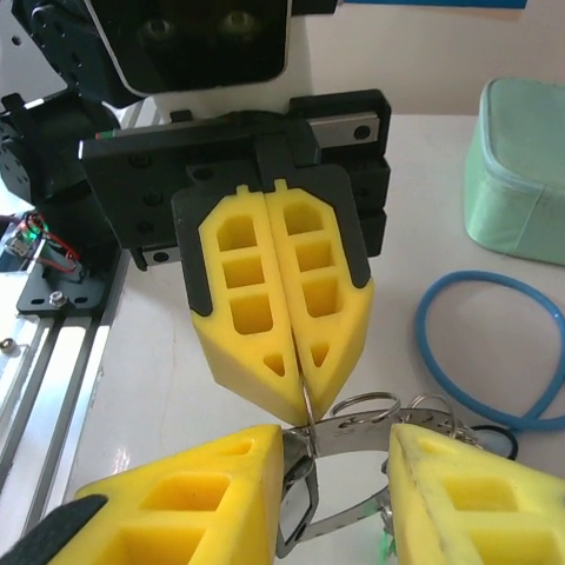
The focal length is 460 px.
Query: alignment move for the green tag seen at <383, 543>?
A. 1.2 inches left, then 7.8 inches down
B. 1.2 inches right, then 7.8 inches up
C. 1.2 inches right, then 7.8 inches down
D. 1.2 inches left, then 7.8 inches up
Result: C. 1.2 inches right, then 7.8 inches down
Query: Estimate how much forward motion is left before the fingertips come level with the green tag seen at <383, 543>.
A. 4.4 inches
B. 1.9 inches
C. 2.9 inches
Result: A. 4.4 inches
